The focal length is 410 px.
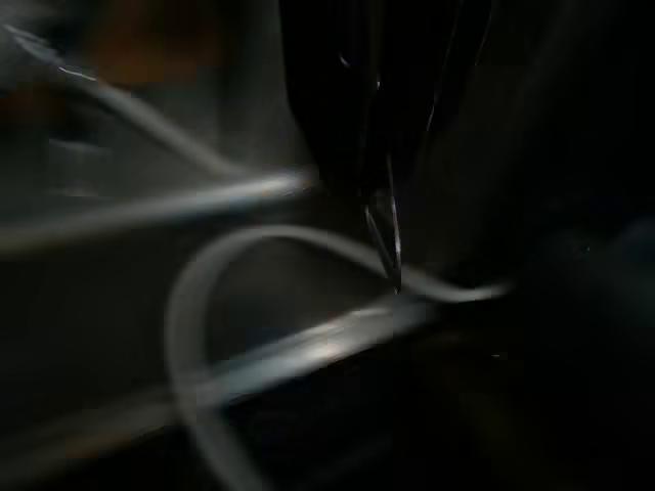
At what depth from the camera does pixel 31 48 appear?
11.06 inches

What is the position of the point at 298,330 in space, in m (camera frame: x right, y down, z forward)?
(-0.027, 0.073, 0.375)

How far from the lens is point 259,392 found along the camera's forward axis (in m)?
0.364

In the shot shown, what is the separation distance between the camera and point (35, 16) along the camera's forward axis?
0.892ft

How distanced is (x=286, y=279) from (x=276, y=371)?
8.8 centimetres

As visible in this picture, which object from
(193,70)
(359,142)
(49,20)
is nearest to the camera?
(359,142)

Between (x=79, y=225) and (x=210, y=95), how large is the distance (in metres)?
0.171

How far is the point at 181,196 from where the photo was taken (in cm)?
42.0

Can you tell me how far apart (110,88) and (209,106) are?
0.090 metres

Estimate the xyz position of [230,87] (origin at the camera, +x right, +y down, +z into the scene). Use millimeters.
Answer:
(-93, -159, 389)

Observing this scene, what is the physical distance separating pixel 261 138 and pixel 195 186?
0.087 metres

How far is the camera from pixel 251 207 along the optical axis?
0.441 m

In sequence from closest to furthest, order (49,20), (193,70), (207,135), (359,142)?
(359,142) → (49,20) → (193,70) → (207,135)

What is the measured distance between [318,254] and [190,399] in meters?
0.180

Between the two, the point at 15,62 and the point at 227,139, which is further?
the point at 227,139

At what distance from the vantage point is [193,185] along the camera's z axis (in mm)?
427

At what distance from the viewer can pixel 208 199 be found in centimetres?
43.3

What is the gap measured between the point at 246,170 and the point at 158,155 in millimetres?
94

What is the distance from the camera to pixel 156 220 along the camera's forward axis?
40.1 cm

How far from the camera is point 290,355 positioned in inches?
14.55

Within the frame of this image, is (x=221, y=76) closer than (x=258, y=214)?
Yes

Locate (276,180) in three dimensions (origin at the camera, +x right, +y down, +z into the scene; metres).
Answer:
(-0.057, -0.081, 0.459)

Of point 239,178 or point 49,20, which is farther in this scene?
point 239,178
